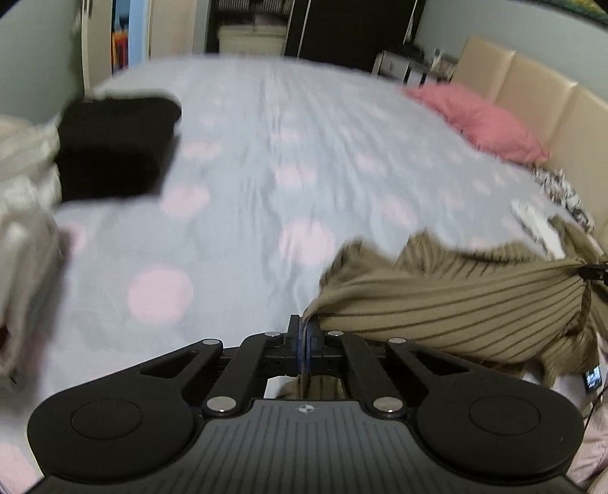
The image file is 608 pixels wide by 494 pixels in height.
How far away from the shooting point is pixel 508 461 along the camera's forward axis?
0.110 ft

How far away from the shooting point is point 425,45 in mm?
1782

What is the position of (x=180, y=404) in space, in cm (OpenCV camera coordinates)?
(-3.0, 3.5, 5.8)

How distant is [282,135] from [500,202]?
55.2cm

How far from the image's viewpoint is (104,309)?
0.773 ft

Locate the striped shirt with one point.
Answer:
[456,304]

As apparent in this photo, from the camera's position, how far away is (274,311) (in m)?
0.280

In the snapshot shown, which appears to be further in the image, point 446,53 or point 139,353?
point 446,53

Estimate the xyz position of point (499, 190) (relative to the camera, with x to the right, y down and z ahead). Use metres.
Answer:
(0.542, -0.188, 0.651)

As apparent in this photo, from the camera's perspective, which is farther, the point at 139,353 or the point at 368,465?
the point at 139,353

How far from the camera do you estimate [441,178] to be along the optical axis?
1.924 feet

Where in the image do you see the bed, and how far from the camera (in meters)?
[266, 171], 0.442 meters

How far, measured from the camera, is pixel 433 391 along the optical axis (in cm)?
6.2

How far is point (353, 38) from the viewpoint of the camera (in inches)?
72.81

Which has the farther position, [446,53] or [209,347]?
[446,53]

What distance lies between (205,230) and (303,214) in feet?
0.437

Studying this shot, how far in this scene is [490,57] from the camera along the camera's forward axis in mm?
1103

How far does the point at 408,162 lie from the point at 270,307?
49.2 centimetres

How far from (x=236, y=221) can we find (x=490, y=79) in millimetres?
1715
